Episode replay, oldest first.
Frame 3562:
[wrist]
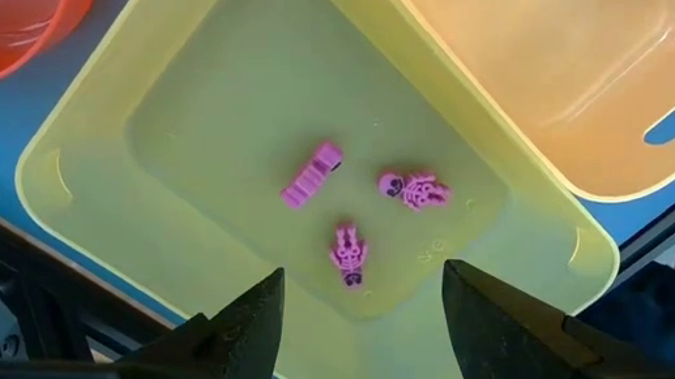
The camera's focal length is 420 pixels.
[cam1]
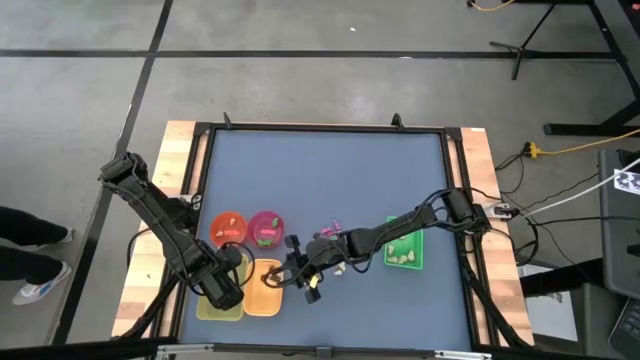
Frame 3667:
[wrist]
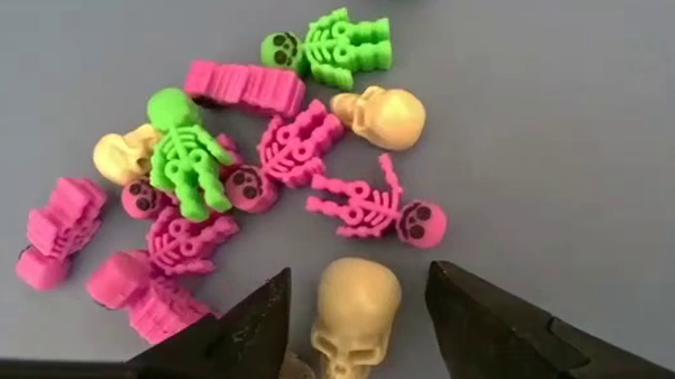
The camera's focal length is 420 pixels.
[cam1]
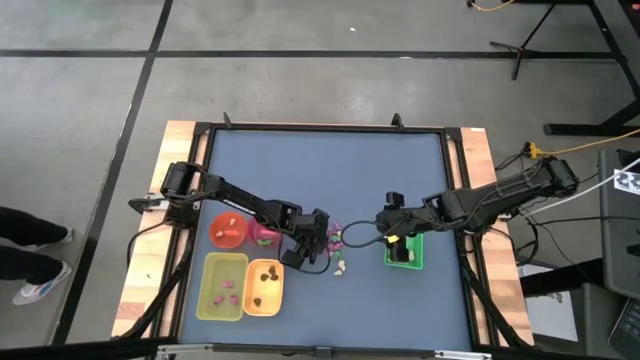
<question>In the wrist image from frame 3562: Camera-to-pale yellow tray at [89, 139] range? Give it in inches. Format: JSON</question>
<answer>{"answer_in": 6}</answer>
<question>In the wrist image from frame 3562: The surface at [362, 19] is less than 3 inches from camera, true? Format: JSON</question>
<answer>{"answer": false}</answer>
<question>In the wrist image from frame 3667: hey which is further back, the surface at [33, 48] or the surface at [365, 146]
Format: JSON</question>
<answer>{"answer": "surface at [33, 48]"}</answer>
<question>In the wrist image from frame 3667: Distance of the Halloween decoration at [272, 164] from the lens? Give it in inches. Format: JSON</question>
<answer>{"answer_in": 4}</answer>
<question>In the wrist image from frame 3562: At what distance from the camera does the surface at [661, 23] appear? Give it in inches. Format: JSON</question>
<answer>{"answer_in": 7}</answer>
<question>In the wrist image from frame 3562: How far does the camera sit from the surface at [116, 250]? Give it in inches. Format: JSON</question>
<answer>{"answer_in": 6}</answer>
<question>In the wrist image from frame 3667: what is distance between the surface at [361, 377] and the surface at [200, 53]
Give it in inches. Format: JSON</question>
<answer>{"answer_in": 4}</answer>
